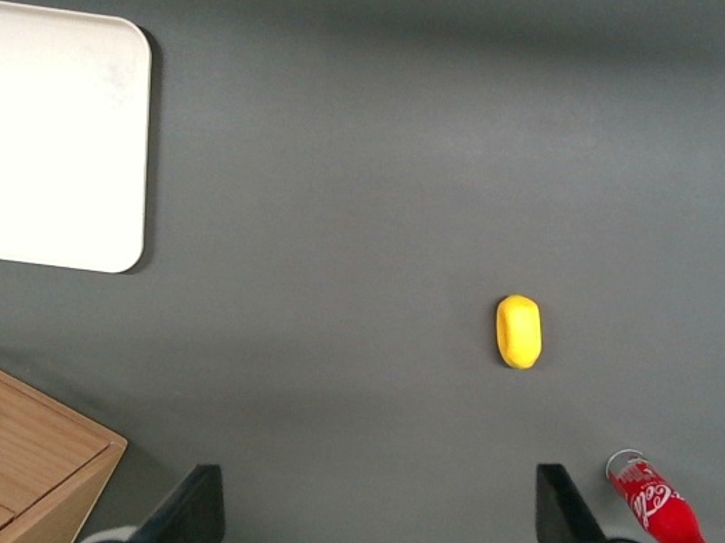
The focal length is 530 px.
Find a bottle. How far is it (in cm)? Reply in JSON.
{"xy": [656, 511], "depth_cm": 52.6}
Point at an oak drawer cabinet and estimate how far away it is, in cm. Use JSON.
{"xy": [15, 464], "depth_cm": 50.4}
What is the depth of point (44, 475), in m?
0.510
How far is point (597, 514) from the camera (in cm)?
65.3
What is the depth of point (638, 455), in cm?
63.9
